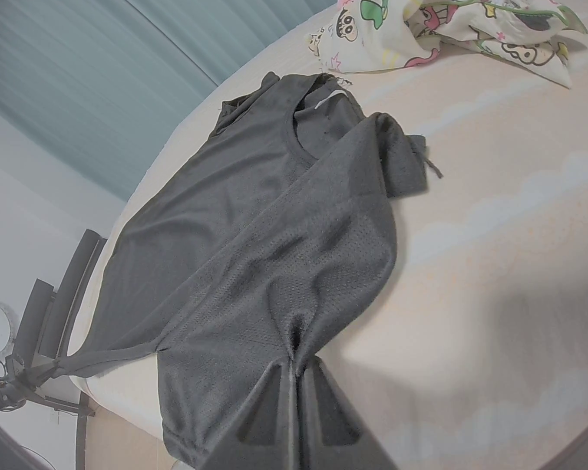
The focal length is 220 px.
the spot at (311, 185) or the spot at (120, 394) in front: The spot at (311, 185).
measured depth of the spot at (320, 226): 10cm.
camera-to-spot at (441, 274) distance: 8cm.
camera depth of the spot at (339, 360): 9cm.
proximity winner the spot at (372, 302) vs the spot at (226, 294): The spot at (372, 302).
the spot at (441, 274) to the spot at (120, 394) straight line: 32cm.
